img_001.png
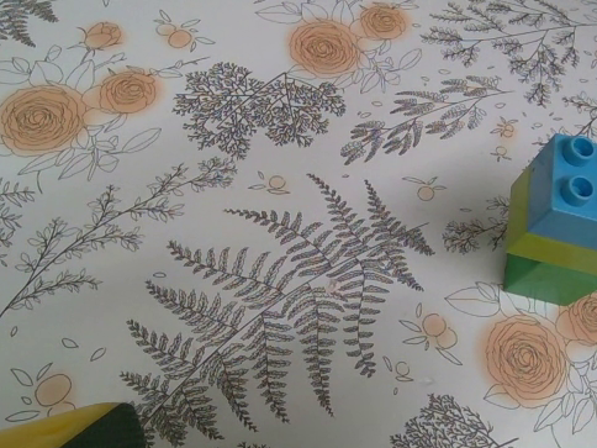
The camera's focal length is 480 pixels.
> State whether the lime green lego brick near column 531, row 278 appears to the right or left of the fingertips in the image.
right
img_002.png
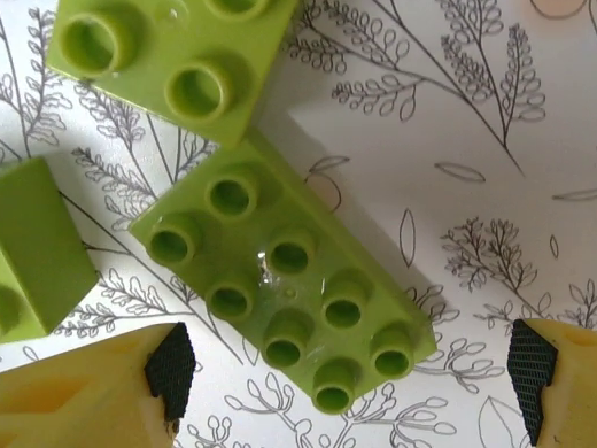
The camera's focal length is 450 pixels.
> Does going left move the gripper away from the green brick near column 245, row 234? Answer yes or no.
no
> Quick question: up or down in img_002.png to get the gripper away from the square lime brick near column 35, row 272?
down
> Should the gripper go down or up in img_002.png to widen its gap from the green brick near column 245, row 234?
down
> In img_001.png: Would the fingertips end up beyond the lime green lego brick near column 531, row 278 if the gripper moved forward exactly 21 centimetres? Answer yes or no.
yes
